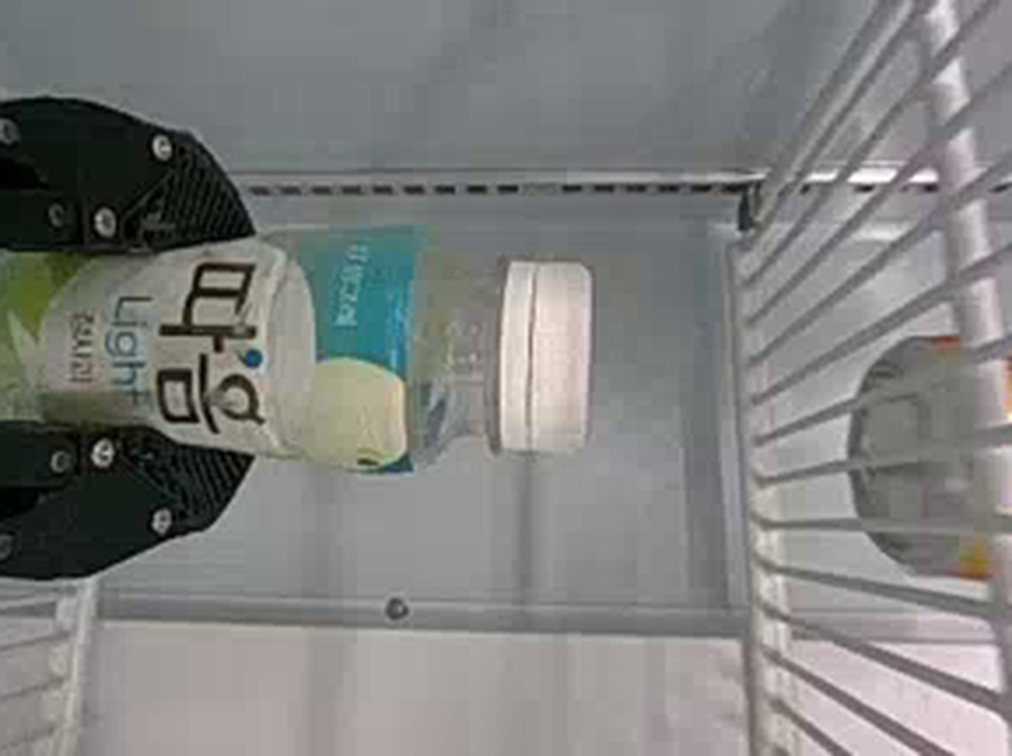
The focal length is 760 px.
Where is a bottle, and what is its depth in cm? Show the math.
Position in the image: (330, 344)
Opposite edges: (225, 243), (225, 446)
Size in pixels = 446 - 243 = 203 px
Real size ≈ 4.0 cm
Depth = focal length * real size / size in pixels = 760 * 4.0 / 203 = 15.0 cm
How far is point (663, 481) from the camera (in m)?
0.344
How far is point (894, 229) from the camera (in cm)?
33.9
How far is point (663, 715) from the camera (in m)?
0.301
